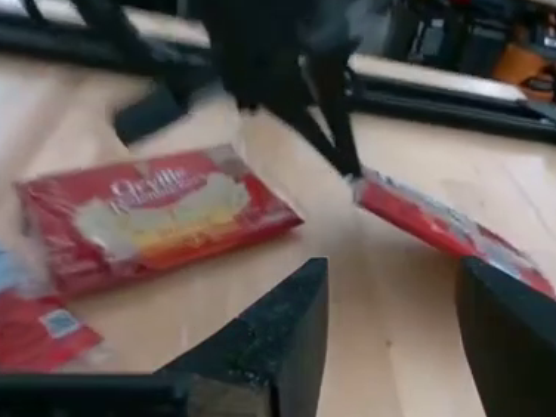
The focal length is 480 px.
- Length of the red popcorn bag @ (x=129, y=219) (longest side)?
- 14.2 centimeters
